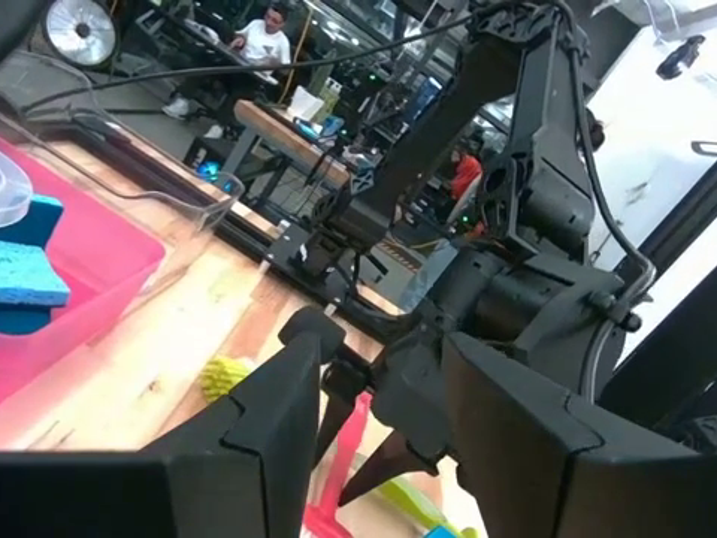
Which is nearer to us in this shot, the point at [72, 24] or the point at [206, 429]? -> point at [206, 429]
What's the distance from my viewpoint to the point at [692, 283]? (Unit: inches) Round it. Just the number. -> 109
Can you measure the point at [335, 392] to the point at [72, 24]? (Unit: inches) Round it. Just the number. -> 164
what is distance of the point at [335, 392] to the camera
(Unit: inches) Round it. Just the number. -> 14
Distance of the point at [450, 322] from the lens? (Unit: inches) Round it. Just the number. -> 13
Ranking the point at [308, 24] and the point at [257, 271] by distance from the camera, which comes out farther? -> point at [308, 24]
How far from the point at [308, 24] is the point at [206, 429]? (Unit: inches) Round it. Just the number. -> 173
